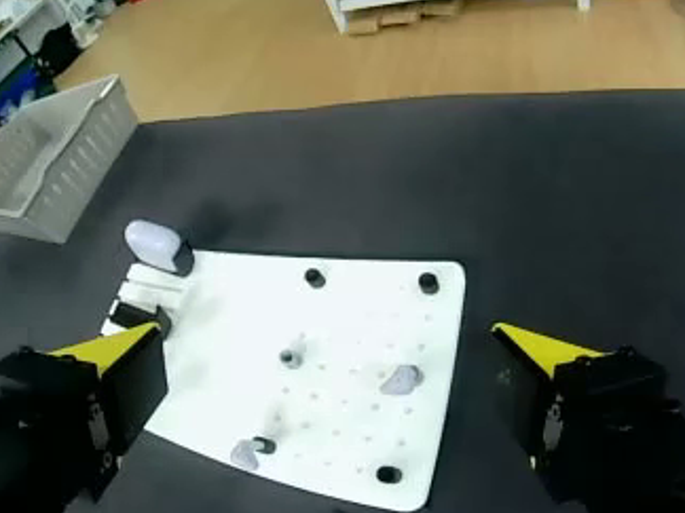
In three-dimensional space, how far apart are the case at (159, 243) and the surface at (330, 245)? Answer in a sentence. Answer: It's about 13.3 cm.
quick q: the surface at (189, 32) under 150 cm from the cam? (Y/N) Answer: N
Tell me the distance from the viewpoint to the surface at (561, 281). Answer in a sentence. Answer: It's roughly 25.9 cm from the lens.
